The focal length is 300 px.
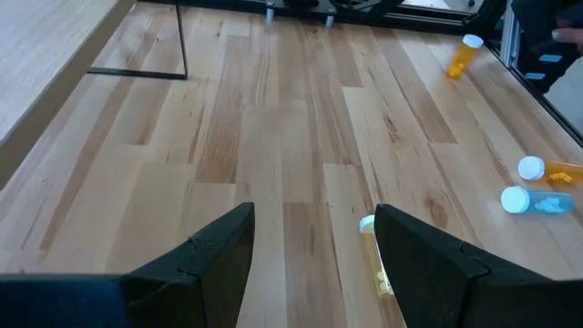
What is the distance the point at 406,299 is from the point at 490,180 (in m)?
0.30

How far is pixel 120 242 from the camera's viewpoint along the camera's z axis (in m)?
0.23

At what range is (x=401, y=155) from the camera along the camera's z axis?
13.09 inches

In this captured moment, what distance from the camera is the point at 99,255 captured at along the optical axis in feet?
0.72

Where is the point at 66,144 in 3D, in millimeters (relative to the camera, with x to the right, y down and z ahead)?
(-220, -21, 283)

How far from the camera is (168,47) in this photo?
1.354 feet

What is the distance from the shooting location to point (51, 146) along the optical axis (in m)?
0.28

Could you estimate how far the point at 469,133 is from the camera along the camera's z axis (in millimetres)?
375

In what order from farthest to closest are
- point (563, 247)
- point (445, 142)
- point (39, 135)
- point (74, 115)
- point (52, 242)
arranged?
point (445, 142) > point (74, 115) > point (563, 247) > point (52, 242) > point (39, 135)

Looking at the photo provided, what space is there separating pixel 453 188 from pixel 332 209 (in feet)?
0.46

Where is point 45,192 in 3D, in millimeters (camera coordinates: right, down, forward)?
(-211, 22, 247)

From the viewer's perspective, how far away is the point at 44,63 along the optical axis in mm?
132

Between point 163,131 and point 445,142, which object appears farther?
point 445,142

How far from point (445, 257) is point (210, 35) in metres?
0.47

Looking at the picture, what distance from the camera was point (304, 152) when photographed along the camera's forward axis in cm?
31.7

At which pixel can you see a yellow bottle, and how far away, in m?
[373, 267], 0.243 m

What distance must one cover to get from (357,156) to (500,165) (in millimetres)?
175

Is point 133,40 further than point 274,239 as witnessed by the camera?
Yes
